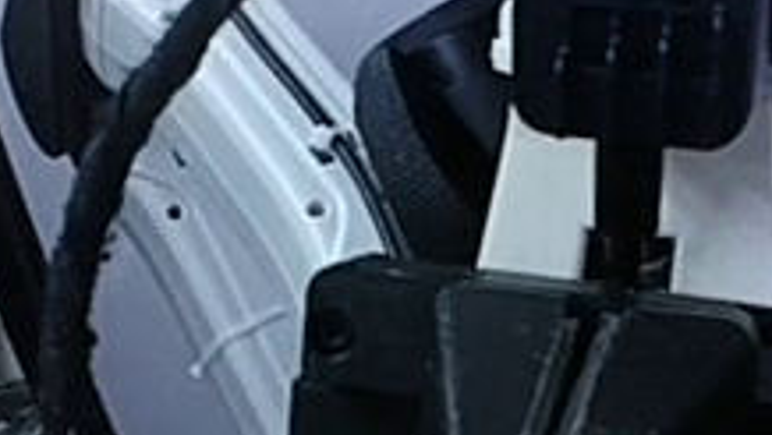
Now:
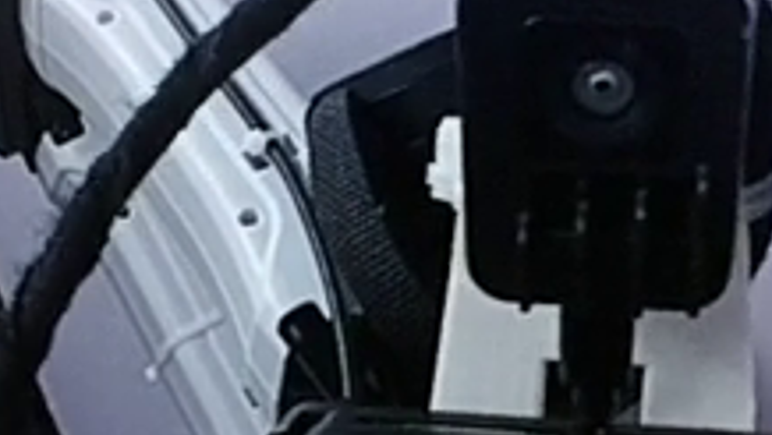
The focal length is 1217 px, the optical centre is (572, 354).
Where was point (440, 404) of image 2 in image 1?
moved
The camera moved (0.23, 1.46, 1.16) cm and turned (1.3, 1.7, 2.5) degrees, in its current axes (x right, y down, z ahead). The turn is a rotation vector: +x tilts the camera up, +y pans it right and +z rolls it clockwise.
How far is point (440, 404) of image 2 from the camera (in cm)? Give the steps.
Same point in image 1: it moved, so can't triangulate
Depth ~ 19.4 cm
